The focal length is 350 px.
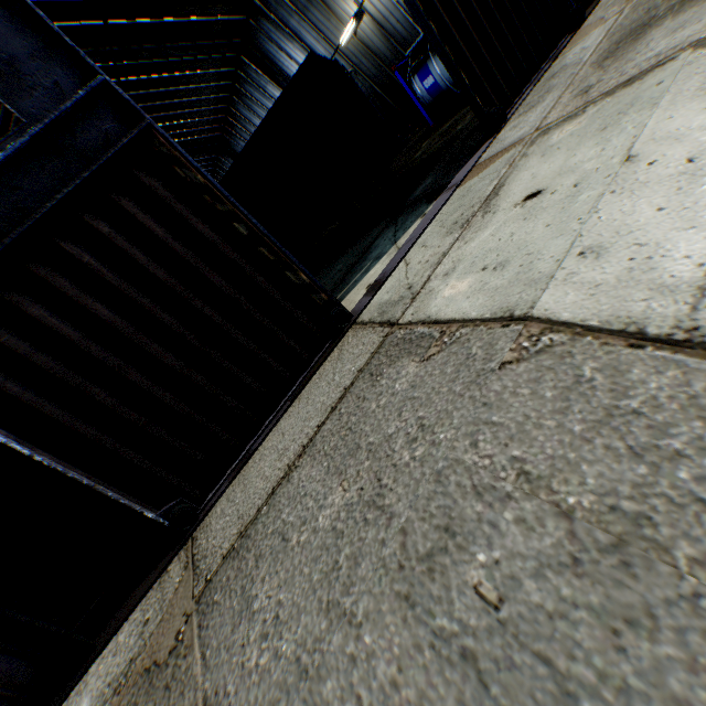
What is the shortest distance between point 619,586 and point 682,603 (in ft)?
0.79

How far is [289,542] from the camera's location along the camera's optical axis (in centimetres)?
363

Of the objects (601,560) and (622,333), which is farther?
(622,333)

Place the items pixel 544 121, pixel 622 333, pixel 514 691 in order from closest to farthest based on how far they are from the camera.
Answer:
pixel 514 691
pixel 622 333
pixel 544 121

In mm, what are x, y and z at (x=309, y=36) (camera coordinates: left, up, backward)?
(2434, 17654, -19719)

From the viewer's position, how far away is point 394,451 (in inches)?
133

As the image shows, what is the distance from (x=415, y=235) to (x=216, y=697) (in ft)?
24.0

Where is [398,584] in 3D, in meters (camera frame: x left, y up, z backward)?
(-0.32, -1.63, -2.49)

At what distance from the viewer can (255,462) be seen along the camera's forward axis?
564 centimetres

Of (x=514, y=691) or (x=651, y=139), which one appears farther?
(x=651, y=139)

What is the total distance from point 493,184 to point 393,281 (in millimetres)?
2378

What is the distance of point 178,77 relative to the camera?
23.0 m

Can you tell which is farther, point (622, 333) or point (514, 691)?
point (622, 333)

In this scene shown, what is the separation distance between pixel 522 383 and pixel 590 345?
59 cm

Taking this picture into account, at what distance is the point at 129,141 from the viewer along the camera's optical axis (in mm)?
5109

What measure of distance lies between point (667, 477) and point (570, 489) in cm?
51

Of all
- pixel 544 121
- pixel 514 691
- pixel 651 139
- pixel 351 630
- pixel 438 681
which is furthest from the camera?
pixel 544 121

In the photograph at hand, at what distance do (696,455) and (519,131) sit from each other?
7212 millimetres

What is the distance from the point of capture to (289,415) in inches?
233

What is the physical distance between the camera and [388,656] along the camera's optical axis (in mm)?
2256

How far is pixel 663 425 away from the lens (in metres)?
2.24

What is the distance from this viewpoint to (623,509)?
2105mm

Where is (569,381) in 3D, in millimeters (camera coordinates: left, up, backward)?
(-1672, -217, -2723)
